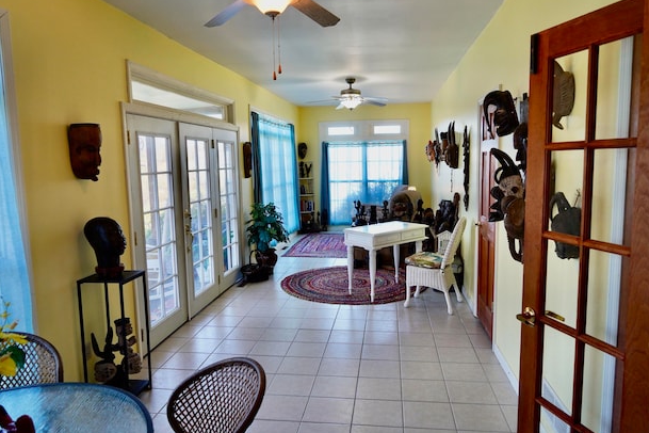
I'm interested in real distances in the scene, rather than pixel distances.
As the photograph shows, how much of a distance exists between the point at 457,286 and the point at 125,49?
393cm

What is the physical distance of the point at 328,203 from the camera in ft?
29.7

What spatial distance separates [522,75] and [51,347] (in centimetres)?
290

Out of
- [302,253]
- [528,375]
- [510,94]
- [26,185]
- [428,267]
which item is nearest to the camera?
[528,375]

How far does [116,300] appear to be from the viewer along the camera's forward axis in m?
3.09

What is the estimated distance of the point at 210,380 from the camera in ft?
5.19

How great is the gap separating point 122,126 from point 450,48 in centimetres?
313

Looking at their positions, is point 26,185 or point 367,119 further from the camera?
point 367,119

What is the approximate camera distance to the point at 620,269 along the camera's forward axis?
1505 mm

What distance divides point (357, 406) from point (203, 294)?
2.39 meters

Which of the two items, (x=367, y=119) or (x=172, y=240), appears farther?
(x=367, y=119)

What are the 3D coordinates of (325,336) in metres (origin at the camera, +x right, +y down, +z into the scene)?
(0.01, 1.06, 3.76)

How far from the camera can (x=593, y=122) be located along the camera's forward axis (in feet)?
4.81

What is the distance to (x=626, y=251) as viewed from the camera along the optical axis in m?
1.34

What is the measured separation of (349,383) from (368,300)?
1.77 meters

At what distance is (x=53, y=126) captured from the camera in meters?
2.45

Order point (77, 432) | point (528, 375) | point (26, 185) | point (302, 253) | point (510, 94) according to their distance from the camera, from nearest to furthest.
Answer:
point (77, 432) → point (528, 375) → point (26, 185) → point (510, 94) → point (302, 253)

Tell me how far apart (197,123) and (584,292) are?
373 cm

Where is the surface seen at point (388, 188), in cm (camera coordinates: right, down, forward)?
(133, -59, 882)

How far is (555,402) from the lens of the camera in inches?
83.2

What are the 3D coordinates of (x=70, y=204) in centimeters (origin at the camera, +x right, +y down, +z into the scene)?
(-154, -7, 260)

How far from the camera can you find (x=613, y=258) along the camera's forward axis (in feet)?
5.03

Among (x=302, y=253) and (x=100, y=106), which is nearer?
(x=100, y=106)
